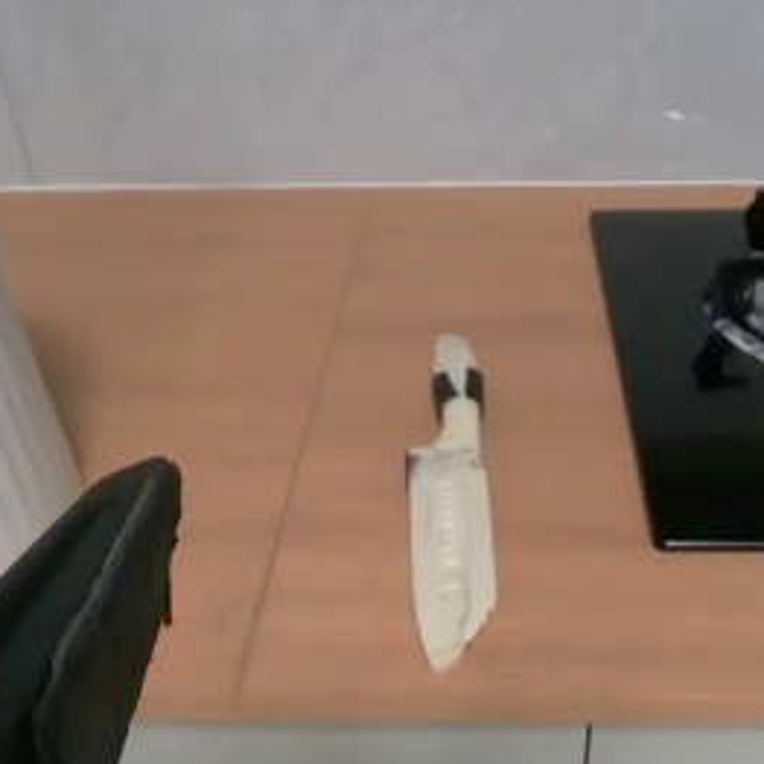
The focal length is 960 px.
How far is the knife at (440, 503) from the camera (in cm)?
49.8
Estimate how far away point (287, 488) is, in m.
0.526
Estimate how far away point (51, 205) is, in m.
0.846
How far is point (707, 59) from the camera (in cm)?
81.2
